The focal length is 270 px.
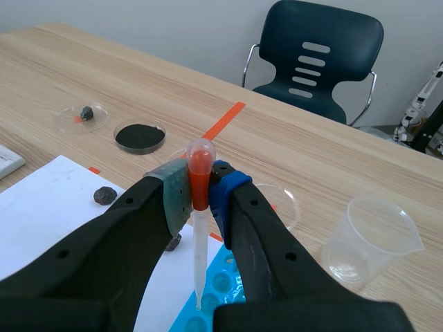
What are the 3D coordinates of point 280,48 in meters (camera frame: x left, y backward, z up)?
(-0.224, -1.100, 0.476)

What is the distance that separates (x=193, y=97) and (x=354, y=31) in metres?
0.775

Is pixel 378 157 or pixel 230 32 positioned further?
pixel 230 32

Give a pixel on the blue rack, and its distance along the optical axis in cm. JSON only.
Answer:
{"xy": [225, 283], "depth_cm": 24.9}

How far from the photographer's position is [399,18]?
128.2 cm

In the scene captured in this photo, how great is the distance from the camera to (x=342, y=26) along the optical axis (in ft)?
3.324

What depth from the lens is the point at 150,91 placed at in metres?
0.592

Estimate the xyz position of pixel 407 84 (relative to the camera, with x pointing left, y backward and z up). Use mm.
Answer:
(-1052, -1551, 468)

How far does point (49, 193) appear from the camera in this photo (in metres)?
0.377

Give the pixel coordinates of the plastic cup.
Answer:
(370,236)

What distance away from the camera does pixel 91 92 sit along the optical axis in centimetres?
56.5

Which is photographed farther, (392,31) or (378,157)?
(392,31)

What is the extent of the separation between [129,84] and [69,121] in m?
0.163

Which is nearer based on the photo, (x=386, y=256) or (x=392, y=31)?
(x=386, y=256)

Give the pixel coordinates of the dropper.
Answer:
[200, 176]

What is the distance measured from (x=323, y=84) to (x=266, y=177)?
0.910m

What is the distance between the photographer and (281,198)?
0.422 m

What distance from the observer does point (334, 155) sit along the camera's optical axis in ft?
1.673

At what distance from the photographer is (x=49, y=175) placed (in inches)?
15.72

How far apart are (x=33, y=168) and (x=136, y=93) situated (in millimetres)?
257
